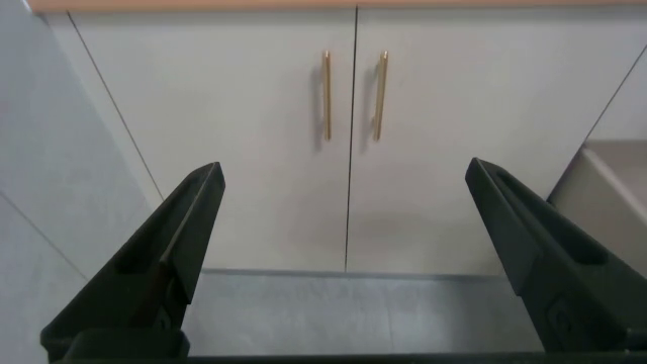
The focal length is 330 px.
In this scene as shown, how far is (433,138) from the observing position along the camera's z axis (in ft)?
1.75

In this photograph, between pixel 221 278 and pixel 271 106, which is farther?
pixel 221 278

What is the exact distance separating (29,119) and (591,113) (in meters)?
0.78

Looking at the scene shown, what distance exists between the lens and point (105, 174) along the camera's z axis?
0.55m

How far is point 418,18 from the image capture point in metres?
0.41

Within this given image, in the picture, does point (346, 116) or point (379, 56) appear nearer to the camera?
point (379, 56)

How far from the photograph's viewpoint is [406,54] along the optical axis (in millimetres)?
439

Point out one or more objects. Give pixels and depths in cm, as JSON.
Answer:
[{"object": "double cabinet doors", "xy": [435, 152], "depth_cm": 55.5}]

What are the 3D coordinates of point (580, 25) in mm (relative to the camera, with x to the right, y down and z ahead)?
(314, -196, 405)

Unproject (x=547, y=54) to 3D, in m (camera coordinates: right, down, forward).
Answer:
(0.291, -0.172, 0.431)

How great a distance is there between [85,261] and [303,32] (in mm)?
479

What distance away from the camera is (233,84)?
0.48 metres

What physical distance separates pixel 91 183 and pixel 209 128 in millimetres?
204

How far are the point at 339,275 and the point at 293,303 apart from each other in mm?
146

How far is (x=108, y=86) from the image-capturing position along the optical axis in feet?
1.61

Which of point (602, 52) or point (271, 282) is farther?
point (271, 282)

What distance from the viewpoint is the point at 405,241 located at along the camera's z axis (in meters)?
0.73

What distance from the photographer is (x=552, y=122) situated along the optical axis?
0.50 metres
